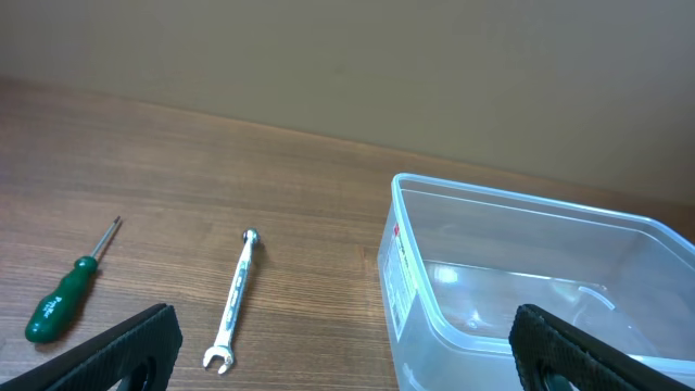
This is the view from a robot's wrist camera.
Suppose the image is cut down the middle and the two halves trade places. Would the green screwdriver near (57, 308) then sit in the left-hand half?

No

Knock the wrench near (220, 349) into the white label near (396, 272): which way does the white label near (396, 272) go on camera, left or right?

Right

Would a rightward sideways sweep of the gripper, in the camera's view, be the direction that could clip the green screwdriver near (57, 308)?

No

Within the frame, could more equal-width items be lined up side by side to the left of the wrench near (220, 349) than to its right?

No

